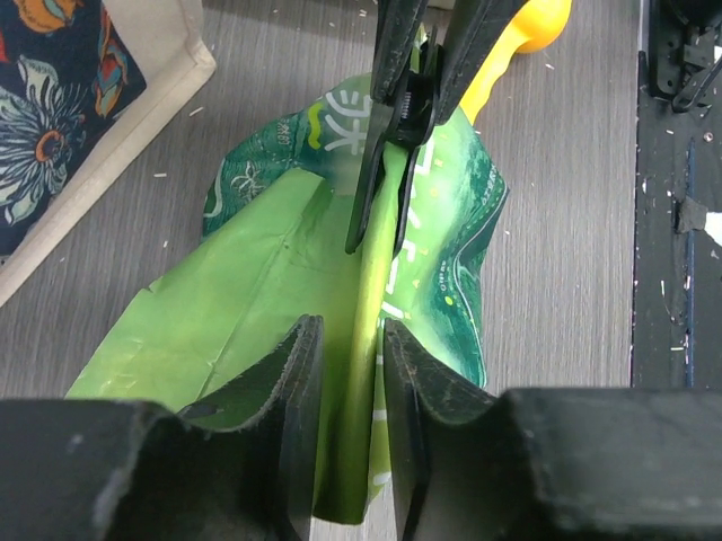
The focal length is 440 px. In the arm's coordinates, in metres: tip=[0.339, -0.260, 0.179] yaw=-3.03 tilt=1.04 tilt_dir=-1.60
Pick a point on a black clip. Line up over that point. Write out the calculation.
Black clip: pixel (402, 121)
Going straight down, the gripper lands at: (352, 327)
Offset right in the image ≈ 0.015 m
Offset up in the image ≈ 0.070 m
Image right, in the arm's axes = (cos(yaw), sin(yaw)) = (cos(-3.03), sin(-3.03)) = (-0.994, -0.111)
Image up, in the arm's axes = (-sin(yaw), cos(yaw)) = (0.111, -0.994)
Move = offset right × image right + offset up × image up = 0.015 × (-0.994, -0.111) + 0.070 × (0.111, -0.994) = (-0.007, -0.071) m
Target = tip + move = (0.339, -0.260) + (-0.007, -0.071) = (0.332, -0.331) m
Distance to move = √((-0.007)² + (-0.071)²) = 0.071 m
Already lined up (within 0.02 m)? 0.071 ≥ 0.02, so no
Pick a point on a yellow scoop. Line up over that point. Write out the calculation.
Yellow scoop: pixel (537, 25)
Going straight down, the gripper lands at: (352, 327)
Offset right in the image ≈ 0.169 m
Offset up in the image ≈ 0.229 m
Image right, in the arm's axes = (cos(yaw), sin(yaw)) = (cos(-3.03), sin(-3.03)) = (-0.994, -0.111)
Image up, in the arm's axes = (-sin(yaw), cos(yaw)) = (0.111, -0.994)
Move = offset right × image right + offset up × image up = 0.169 × (-0.994, -0.111) + 0.229 × (0.111, -0.994) = (-0.143, -0.246) m
Target = tip + move = (0.339, -0.260) + (-0.143, -0.246) = (0.196, -0.506) m
Distance to move = √((-0.143)² + (-0.246)²) = 0.285 m
Already lined up (within 0.02 m)? 0.285 ≥ 0.02, so no
